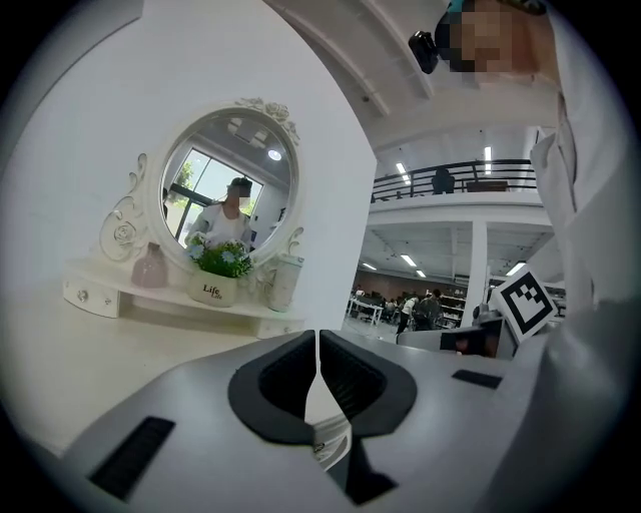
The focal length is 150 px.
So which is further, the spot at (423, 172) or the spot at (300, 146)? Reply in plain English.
Probably the spot at (423, 172).
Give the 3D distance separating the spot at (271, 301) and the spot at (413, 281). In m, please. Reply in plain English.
I get 5.65 metres.
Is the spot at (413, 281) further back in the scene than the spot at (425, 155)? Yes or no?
Yes
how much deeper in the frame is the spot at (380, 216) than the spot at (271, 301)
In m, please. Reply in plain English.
Estimated 2.37 metres.
